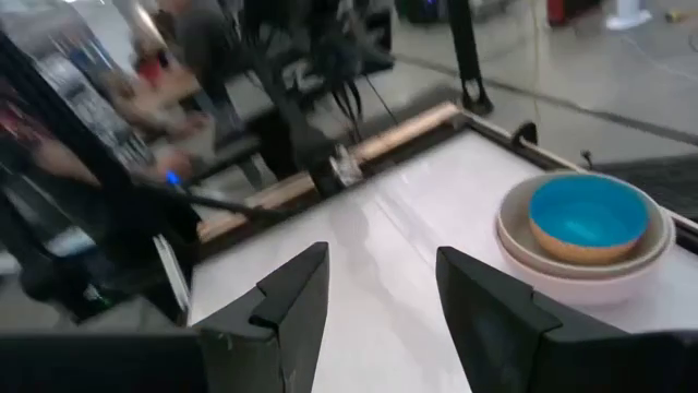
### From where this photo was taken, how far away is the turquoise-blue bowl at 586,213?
~45.2 centimetres.

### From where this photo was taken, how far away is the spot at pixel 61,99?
~58.6 centimetres.

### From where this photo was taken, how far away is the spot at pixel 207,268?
~84.4 centimetres.

